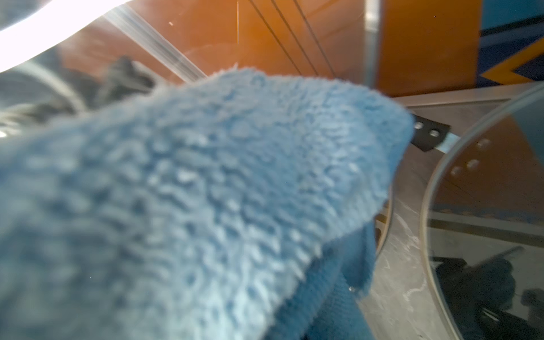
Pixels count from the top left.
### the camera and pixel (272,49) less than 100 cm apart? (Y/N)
Y

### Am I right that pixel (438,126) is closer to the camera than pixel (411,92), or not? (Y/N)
Y

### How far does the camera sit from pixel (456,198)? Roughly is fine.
roughly 21 cm

